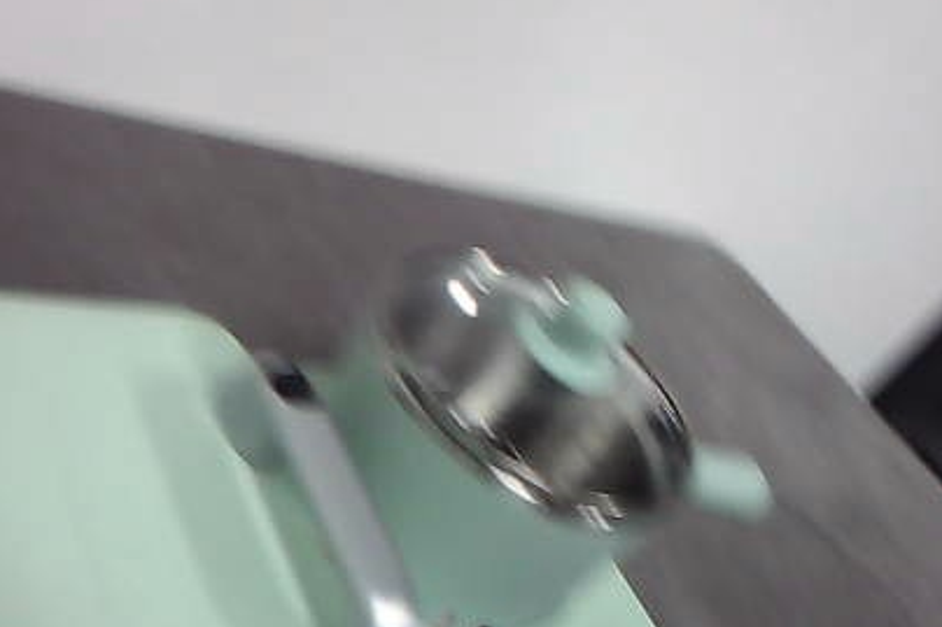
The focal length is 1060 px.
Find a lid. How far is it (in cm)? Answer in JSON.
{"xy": [521, 364], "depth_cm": 43.8}
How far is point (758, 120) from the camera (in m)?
1.056
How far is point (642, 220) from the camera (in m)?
1.091
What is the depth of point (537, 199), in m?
0.998
